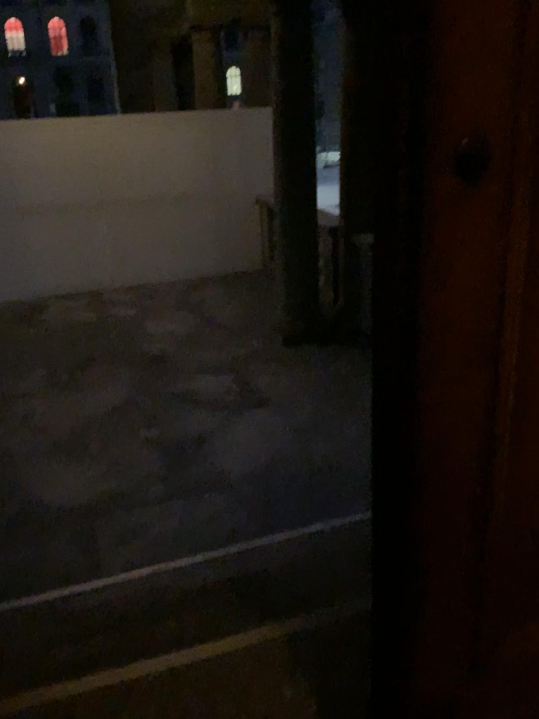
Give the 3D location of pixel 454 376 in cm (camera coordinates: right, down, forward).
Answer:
(31, 3, 115)

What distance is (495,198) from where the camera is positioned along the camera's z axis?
1055mm

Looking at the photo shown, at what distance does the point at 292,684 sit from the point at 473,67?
5.30 ft

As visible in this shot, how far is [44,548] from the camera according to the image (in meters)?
3.76

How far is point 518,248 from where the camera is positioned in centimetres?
109

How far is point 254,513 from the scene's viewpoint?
13.0ft

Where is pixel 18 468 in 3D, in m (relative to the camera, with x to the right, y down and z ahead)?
(-1.69, 0.74, 4.61)

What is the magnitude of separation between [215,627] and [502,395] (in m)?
1.42

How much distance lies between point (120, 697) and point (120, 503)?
7.73 feet

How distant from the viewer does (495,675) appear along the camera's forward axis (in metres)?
1.45

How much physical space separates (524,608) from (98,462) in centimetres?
365

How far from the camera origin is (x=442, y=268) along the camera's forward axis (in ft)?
3.49

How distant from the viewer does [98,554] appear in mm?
3665

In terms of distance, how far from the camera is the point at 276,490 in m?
4.20

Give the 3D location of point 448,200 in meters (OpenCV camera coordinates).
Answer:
(0.27, -0.24, 1.03)

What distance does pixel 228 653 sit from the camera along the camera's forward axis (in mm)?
2010
